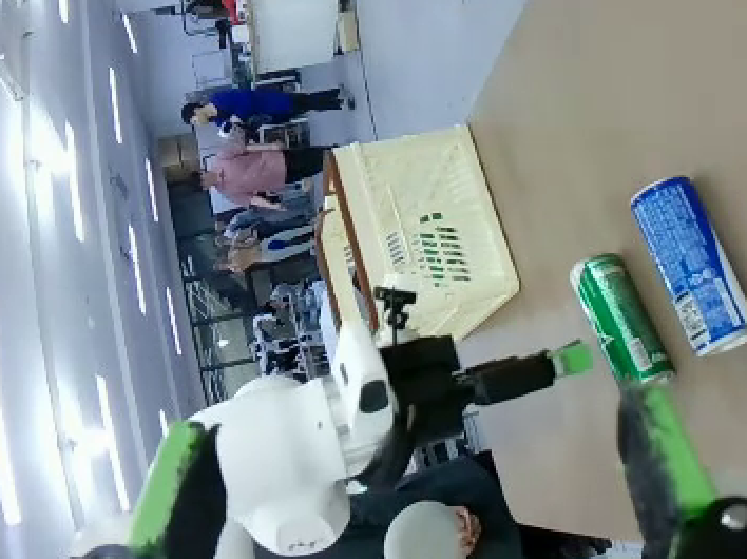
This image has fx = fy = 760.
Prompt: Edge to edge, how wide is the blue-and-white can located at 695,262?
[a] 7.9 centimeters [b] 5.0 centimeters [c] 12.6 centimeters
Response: b

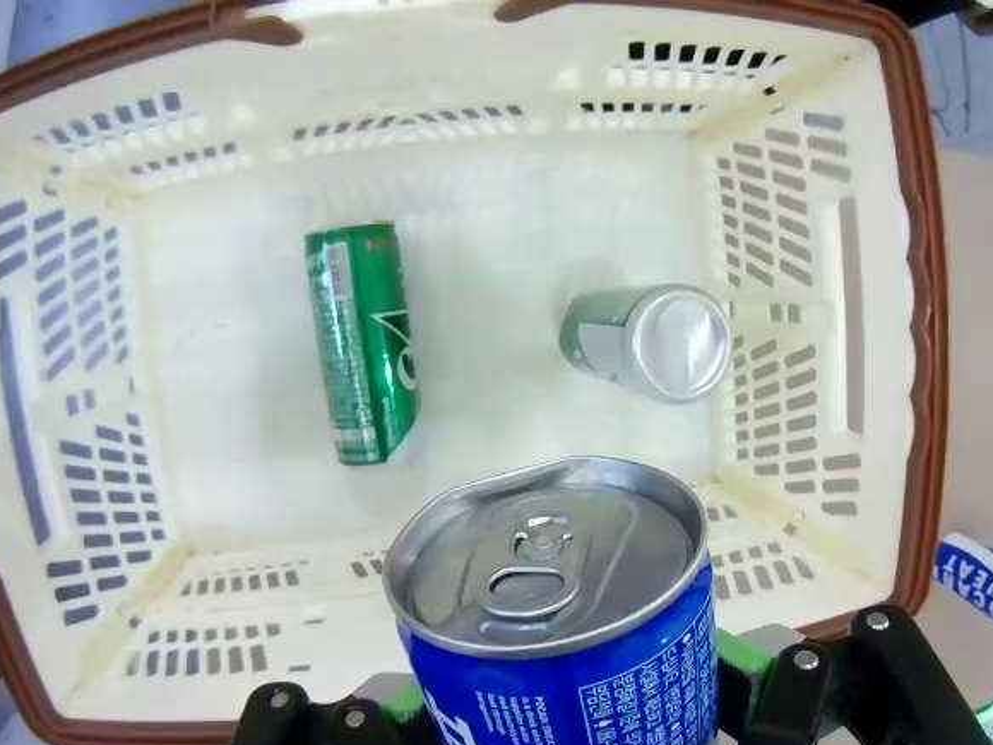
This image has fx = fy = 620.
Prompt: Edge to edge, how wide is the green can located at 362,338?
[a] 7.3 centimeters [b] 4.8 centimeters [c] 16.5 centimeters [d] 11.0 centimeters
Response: b

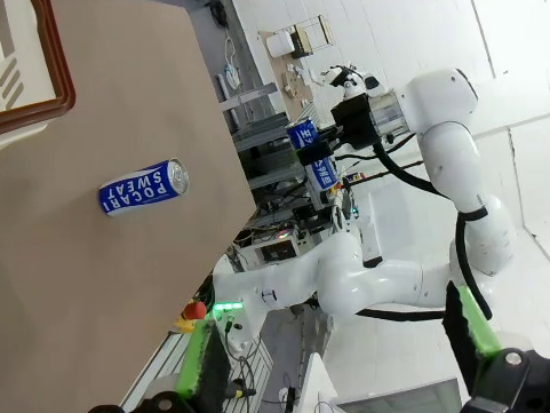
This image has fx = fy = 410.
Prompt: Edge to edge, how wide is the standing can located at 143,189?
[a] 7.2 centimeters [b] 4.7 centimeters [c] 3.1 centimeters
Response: b

